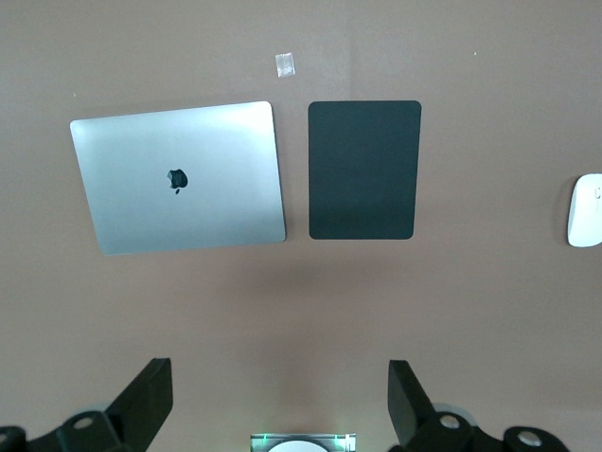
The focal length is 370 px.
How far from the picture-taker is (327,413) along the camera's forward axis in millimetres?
666

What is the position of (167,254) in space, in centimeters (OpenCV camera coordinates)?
(-21.9, 4.6, 60.0)

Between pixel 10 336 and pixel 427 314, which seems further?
pixel 10 336

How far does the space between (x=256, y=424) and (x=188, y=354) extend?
0.186m

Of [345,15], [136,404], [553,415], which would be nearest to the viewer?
[136,404]

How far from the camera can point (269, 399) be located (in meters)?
0.664

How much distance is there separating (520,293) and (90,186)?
708mm

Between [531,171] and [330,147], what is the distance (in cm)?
30.4

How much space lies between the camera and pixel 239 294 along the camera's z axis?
613 millimetres

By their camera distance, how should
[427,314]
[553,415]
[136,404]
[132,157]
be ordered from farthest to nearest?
[553,415] > [427,314] > [132,157] > [136,404]

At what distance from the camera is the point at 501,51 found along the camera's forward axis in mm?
504

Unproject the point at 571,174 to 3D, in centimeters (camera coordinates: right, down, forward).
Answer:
(40.6, -7.7, 54.3)

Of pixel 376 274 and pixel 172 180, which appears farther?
pixel 376 274

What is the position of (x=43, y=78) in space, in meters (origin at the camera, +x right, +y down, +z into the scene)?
(-0.378, -0.216, 0.538)

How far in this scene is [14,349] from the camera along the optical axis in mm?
658

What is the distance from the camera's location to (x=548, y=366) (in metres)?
0.625

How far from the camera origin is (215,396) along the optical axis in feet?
2.189

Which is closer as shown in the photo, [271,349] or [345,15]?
[345,15]

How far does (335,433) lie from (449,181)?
0.498 metres

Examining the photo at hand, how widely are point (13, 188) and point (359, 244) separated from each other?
0.556 meters

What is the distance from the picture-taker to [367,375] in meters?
0.643

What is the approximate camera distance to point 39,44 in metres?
0.526

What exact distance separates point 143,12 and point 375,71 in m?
0.334
